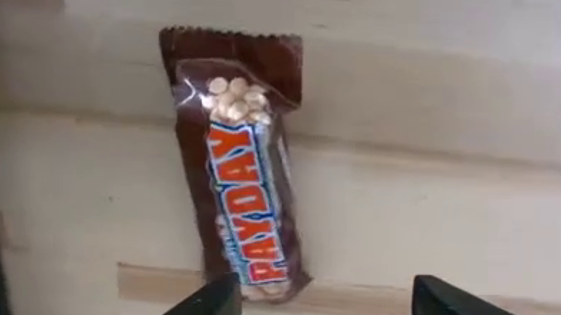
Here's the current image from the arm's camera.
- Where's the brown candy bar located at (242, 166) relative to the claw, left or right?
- Left, judging by the image.
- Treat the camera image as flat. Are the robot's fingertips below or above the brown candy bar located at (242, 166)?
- In the camera image, the robot's fingertips are below the brown candy bar located at (242, 166).
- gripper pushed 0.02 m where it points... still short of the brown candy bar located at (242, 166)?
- Yes.
